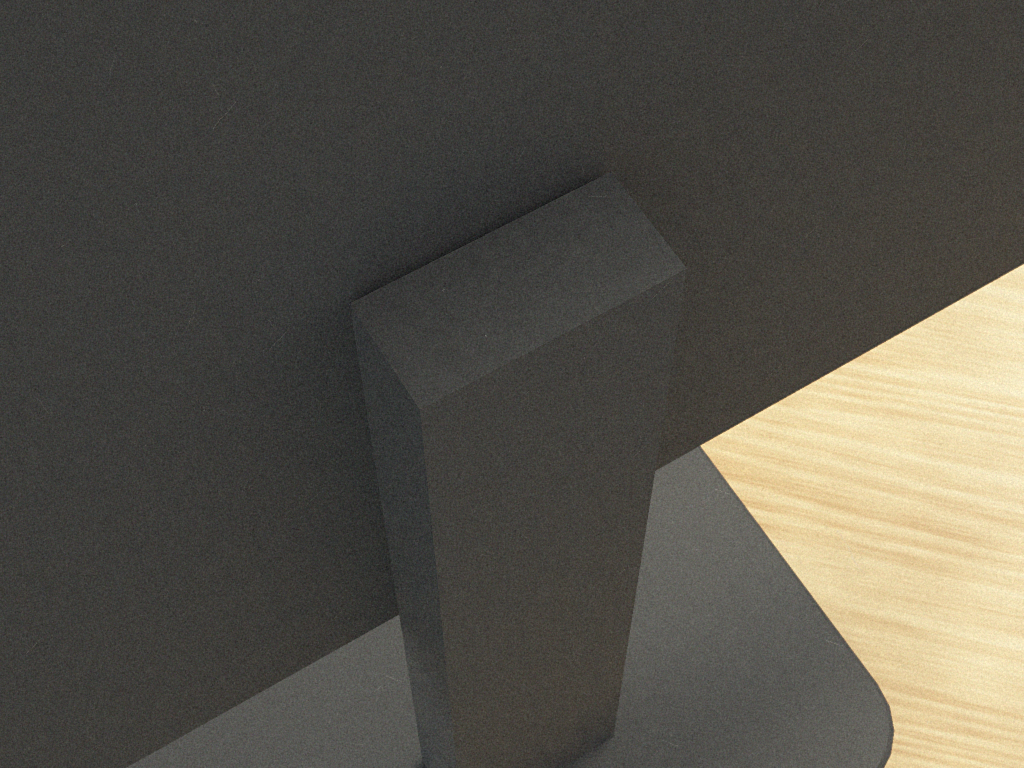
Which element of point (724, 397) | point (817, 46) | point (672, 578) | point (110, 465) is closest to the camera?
point (110, 465)

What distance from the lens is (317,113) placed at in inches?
10.27

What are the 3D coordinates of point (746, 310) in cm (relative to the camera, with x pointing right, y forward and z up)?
(5.5, 40.8, 1.7)

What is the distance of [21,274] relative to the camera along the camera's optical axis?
25.2 centimetres

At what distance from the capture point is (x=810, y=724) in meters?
0.546

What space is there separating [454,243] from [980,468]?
342 mm

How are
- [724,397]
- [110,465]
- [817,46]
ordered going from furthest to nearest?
[724,397]
[817,46]
[110,465]

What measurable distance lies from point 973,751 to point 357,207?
1.147 feet

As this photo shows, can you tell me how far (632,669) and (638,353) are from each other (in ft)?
0.819

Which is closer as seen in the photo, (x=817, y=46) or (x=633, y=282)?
(x=633, y=282)

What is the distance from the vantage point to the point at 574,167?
0.314 metres

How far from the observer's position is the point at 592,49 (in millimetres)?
288

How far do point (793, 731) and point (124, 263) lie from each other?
13.49 inches

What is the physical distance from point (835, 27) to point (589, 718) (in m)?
0.252

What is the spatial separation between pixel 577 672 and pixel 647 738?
0.087 metres

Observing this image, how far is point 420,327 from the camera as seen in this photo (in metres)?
0.303

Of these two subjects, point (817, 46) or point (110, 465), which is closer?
point (110, 465)

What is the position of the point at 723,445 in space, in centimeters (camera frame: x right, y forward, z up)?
(7.4, 60.6, -2.2)

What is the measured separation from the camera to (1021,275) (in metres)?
0.640

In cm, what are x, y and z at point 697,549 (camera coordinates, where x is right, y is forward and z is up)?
(6.2, 57.6, -5.5)

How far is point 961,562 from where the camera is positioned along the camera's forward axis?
23.00 inches

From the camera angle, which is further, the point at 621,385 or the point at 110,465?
the point at 621,385

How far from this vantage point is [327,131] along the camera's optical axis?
10.46 inches
